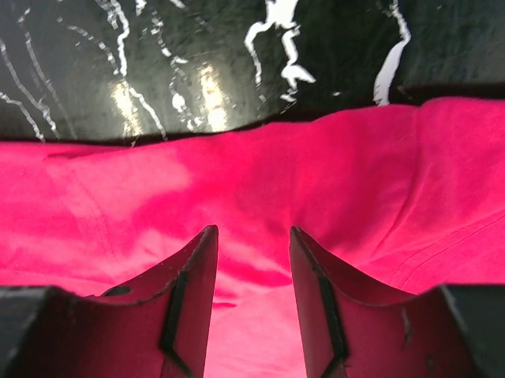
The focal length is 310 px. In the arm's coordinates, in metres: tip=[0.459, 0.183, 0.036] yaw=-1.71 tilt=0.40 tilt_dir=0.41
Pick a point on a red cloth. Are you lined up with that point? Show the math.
Red cloth: pixel (397, 187)
Where the gripper would land: (254, 226)
Gap right in the image ≈ 0.063 m
Gap up in the image ≈ 0.026 m
Image right, in the arm's axes = (cos(yaw), sin(yaw)) = (cos(-1.71), sin(-1.71)) = (-0.139, -0.990)
Image up, in the arm's axes = (-sin(yaw), cos(yaw)) = (0.990, -0.139)
Move = gap right × image right + gap up × image up = 0.063 × (-0.139, -0.990) + 0.026 × (0.990, -0.139) = (0.017, -0.066) m
Goal = tip + move = (0.459, 0.183) + (0.017, -0.066) = (0.476, 0.117) m
Length of the move = √(0.017² + (-0.066)²) = 0.068 m
Lined up (within 0.02 m)? 0.068 ≥ 0.02, so no
